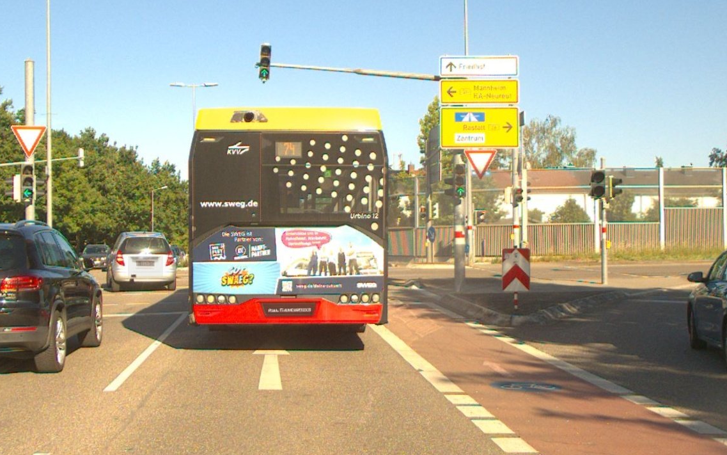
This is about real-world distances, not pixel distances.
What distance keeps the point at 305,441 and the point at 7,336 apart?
4327 mm

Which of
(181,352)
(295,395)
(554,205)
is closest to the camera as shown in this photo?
(295,395)

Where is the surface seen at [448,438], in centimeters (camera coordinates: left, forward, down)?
(-65, 793, 153)

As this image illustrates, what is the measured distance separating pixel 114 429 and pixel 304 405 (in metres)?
1.89

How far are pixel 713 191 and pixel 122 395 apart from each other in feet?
219

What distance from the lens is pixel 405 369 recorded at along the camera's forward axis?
39.2 ft

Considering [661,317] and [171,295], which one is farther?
[171,295]

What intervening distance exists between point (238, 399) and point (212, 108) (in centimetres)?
441

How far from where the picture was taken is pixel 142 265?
2771 cm

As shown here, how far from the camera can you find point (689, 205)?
204 ft

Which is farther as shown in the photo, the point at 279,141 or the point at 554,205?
the point at 554,205

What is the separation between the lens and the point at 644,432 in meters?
8.32

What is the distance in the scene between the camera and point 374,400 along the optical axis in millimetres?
9631

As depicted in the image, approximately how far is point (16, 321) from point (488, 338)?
7196 millimetres

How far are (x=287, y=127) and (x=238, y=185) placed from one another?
91 centimetres

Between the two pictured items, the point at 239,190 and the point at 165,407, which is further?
the point at 239,190

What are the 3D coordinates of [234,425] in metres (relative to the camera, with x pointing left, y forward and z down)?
(1.06, 8.46, 1.55)

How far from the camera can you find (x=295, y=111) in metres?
12.8

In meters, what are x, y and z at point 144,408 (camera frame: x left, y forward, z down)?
(1.92, 8.94, 1.51)

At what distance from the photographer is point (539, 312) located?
1875 cm

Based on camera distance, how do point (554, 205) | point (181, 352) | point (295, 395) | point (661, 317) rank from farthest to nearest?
point (554, 205) > point (661, 317) > point (181, 352) > point (295, 395)

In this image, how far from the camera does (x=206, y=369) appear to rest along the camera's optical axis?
455 inches

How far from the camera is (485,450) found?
7506 millimetres
